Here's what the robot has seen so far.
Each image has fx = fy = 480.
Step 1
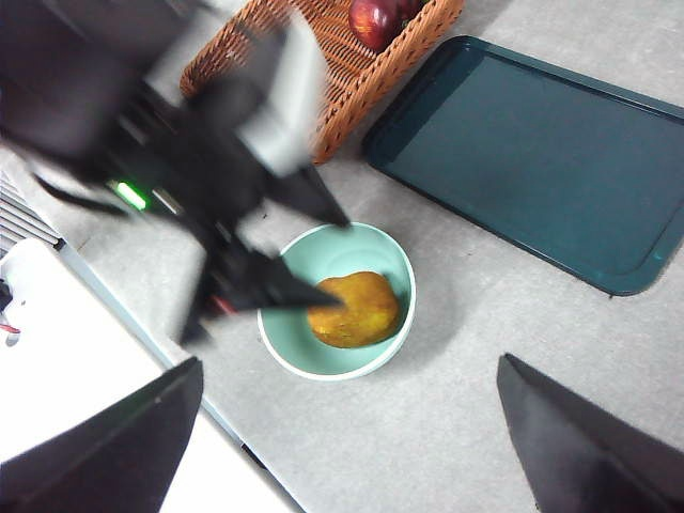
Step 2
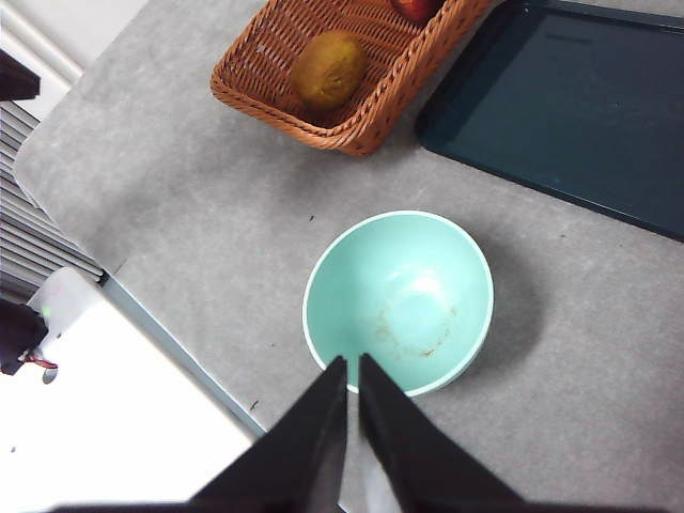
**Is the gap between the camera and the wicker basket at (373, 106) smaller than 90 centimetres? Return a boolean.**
True

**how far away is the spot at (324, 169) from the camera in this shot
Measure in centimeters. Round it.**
Roughly 43 centimetres.

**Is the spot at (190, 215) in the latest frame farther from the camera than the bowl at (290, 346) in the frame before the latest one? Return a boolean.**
True

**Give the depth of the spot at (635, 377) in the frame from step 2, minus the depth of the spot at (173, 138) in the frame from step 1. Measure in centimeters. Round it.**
8 centimetres.

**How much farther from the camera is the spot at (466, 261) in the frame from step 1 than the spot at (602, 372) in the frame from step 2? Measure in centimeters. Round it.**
10 centimetres.

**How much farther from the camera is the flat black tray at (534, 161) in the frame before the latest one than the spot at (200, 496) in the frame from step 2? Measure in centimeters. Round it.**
33 centimetres.

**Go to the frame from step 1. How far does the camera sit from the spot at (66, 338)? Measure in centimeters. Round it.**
Roughly 47 centimetres.

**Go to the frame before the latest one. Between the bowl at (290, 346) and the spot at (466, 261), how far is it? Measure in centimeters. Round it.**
Roughly 15 centimetres.

